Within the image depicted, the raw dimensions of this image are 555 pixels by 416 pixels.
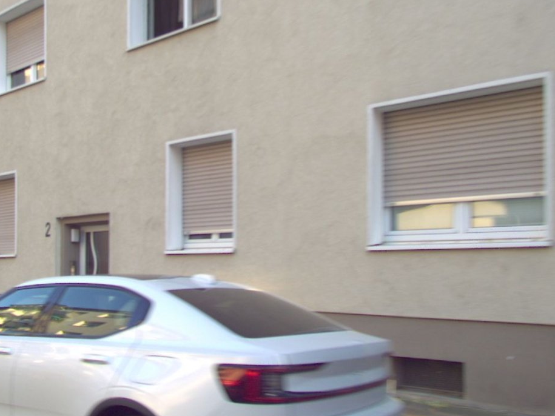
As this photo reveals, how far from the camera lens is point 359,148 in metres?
7.13

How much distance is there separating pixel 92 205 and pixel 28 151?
2075mm

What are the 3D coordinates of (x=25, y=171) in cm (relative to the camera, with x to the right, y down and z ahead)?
(-459, -67, 1062)

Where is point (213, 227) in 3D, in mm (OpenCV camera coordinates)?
(-896, 259, 8586)

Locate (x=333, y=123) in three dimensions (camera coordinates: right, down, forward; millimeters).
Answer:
(637, -948, 7373)

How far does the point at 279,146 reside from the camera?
7.74 m

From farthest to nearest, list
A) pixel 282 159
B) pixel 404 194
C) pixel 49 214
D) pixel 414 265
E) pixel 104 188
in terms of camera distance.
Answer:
pixel 49 214, pixel 104 188, pixel 282 159, pixel 404 194, pixel 414 265

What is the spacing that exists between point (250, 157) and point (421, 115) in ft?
6.86

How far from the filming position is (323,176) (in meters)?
7.40

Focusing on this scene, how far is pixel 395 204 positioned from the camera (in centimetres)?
737

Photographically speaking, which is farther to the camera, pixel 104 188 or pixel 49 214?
pixel 49 214

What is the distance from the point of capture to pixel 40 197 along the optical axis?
10.3m

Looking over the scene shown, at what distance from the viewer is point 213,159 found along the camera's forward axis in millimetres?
8664

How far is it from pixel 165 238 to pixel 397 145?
350 centimetres

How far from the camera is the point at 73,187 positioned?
9.90 meters

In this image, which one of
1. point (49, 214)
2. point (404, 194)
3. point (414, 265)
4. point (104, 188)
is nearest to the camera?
point (414, 265)

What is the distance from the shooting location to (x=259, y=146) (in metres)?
7.88

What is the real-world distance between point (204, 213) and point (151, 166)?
1.08 meters

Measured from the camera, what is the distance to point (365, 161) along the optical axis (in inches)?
284

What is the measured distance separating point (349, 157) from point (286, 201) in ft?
3.11

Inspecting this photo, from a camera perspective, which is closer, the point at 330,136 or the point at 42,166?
the point at 330,136

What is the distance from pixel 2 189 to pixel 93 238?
254 centimetres

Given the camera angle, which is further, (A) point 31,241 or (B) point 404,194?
(A) point 31,241
